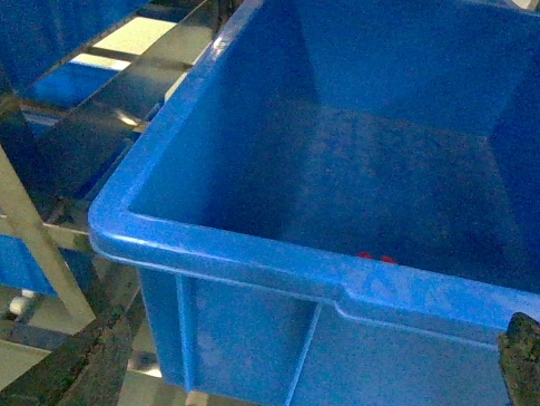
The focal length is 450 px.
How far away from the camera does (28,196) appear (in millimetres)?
403

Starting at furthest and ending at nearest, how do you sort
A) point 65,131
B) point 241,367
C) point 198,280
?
point 65,131, point 241,367, point 198,280

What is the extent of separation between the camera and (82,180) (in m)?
0.507

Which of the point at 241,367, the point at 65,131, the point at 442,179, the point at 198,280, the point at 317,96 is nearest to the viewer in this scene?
the point at 198,280

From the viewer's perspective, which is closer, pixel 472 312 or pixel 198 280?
pixel 472 312

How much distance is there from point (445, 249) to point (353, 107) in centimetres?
26.9

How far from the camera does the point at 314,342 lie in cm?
22.9

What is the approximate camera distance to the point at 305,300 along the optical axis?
206mm

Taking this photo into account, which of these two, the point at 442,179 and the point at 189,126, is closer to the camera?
the point at 189,126

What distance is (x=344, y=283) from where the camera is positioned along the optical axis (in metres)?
0.180

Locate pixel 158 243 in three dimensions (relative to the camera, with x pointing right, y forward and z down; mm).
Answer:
(-47, 190, 17)

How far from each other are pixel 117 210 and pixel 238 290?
6.8 cm

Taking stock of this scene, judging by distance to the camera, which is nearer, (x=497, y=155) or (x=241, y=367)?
(x=241, y=367)

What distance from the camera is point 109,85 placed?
547 millimetres

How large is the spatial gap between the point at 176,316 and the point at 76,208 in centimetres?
24.8

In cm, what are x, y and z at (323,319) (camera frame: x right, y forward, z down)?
(2.6, 21.3, 5.6)

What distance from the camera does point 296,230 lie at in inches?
18.24

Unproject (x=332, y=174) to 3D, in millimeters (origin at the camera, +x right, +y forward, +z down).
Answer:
(75, 539, -34)

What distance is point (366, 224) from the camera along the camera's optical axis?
481 mm

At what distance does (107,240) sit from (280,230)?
11.00 inches

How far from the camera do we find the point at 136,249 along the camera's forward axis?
0.627 ft

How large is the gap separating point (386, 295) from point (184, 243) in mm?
86

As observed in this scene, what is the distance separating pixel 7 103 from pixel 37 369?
0.345 meters
